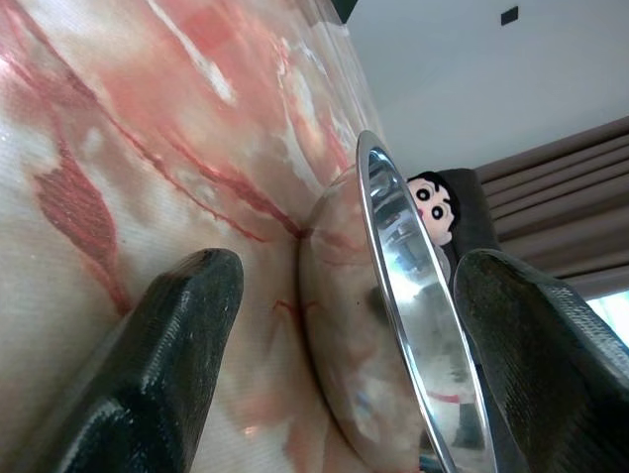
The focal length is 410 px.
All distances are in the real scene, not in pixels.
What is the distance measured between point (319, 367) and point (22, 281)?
0.351ft

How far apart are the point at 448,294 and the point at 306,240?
0.444ft

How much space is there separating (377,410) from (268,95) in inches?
6.38

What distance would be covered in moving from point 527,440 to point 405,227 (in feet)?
0.607

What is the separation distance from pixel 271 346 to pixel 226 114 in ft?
0.308

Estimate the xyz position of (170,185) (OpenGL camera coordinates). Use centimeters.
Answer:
(-4.2, 1.5, -11.9)

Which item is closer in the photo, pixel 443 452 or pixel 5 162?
pixel 5 162

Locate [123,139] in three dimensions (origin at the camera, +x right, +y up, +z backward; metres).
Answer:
(-0.051, 0.026, -0.109)

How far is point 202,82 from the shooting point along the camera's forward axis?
0.157 meters

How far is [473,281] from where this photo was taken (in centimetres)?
9.4

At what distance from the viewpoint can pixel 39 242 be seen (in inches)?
3.10

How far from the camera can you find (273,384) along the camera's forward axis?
131mm

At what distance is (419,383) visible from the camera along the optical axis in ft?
0.386

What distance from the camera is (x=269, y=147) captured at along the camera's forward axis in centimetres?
19.3

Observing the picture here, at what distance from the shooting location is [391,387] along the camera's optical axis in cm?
13.1

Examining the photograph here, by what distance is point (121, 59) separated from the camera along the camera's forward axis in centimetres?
11.8

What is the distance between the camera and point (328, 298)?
0.147 m

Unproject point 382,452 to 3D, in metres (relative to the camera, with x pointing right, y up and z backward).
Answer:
(0.024, -0.077, -0.143)

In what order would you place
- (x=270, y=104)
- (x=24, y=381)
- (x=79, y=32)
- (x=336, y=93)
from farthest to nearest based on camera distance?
(x=336, y=93), (x=270, y=104), (x=79, y=32), (x=24, y=381)

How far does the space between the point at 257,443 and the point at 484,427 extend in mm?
157

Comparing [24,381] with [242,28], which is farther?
[242,28]

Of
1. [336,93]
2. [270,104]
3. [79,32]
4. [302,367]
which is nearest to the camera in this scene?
[79,32]
